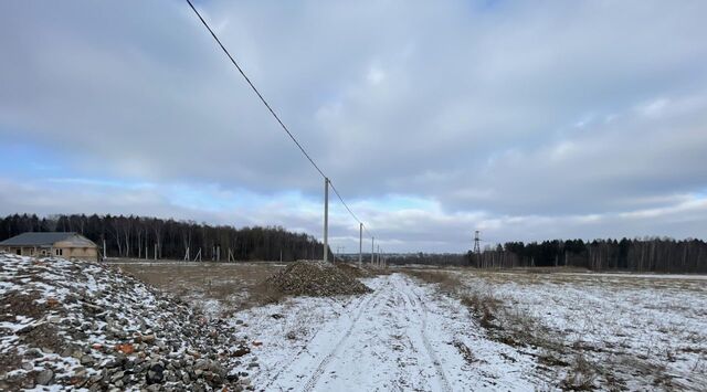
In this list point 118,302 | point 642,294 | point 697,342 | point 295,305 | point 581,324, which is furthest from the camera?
point 642,294

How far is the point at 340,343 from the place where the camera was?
10.6 m

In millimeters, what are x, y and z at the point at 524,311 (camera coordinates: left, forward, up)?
(-7361, 16750, -5002)

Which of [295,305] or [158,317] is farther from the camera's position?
[295,305]

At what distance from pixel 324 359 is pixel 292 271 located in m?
14.1

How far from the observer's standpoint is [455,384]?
24.3 feet

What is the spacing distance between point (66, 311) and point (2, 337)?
4.11 feet

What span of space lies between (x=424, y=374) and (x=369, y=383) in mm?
1323

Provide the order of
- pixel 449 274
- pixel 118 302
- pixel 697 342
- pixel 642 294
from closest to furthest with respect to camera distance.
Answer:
pixel 118 302, pixel 697 342, pixel 642 294, pixel 449 274

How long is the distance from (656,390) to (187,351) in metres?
9.29

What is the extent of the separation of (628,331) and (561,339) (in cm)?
322

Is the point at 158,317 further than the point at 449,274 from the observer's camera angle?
No

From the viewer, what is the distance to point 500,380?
776 centimetres

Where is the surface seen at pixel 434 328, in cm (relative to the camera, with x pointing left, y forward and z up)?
(-277, 1325, -452)

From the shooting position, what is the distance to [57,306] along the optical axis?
26.0 feet

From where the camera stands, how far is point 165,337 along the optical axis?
8.68 m

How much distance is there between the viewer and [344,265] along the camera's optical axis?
42.3 meters

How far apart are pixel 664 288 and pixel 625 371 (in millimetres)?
30663

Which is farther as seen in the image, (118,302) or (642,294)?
(642,294)

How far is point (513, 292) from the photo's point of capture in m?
25.7

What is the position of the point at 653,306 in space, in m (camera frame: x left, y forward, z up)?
(-15.44, 20.00, -5.69)

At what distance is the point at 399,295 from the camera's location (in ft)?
79.6

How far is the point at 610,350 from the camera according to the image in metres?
10.5
